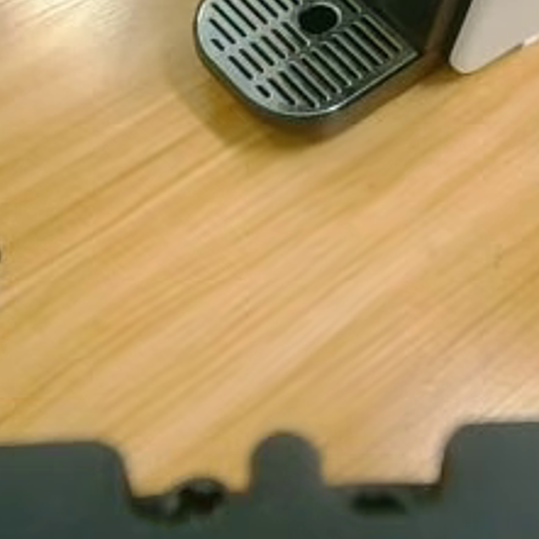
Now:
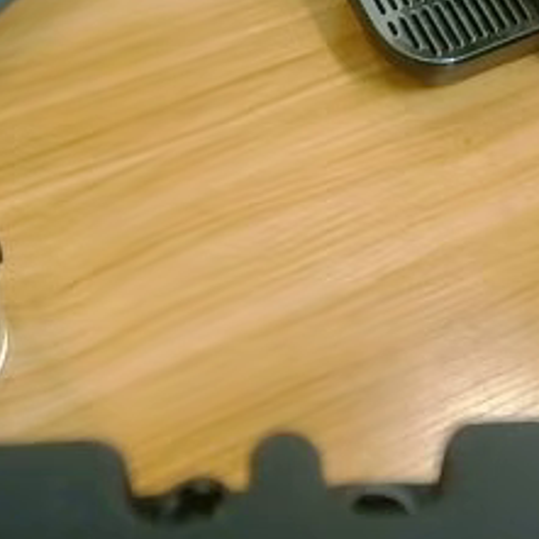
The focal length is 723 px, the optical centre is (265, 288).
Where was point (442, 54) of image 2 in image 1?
[322, 105]
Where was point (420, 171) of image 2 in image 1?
[331, 229]
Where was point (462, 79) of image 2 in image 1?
[350, 125]
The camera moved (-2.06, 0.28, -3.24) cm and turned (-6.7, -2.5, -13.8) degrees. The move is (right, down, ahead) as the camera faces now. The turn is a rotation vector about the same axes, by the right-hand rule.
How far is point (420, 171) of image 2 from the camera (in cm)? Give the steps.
In image 1: (331, 229)
Lens distortion: small
Corrected for the turn = (331, 229) rotated by (6.7, 2.5, 13.8) degrees = (387, 165)
Disparity in x = 387 - 420 = -33 px
Pixels from centre = 387 - 265 = 122 px
Depth = (focal length * move right - pixels from centre * move ahead) / disparity = (723 * (-2.06) - 122 * (-3.24)) / (-33) = (-1489.38 - (-395.28)) / (-33) = -1094.1 / (-33) = 33.2 cm
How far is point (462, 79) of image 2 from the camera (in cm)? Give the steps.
In image 1: (350, 125)
Lens distortion: small
Corrected for the turn = (350, 125) rotated by (6.7, 2.5, 13.8) degrees = (434, 63)
Disparity in x = 434 - 462 = -28 px
Pixels from centre = 434 - 265 = 169 px
Depth = (focal length * move right - pixels from centre * move ahead) / disparity = (723 * (-2.06) - 169 * (-3.24)) / (-28) = (-1489.38 - (-547.56)) / (-28) = -941.82 / (-28) = 33.6 cm
